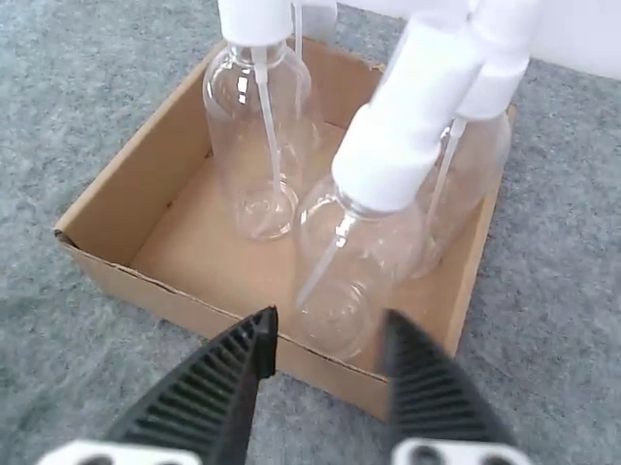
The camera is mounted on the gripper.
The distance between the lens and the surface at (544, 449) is 199 mm.
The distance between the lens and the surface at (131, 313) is 209 mm.
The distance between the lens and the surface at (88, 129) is 262 mm.
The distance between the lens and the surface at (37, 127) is 262 mm.
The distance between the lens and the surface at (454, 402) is 91 mm.
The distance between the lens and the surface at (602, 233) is 251 mm.
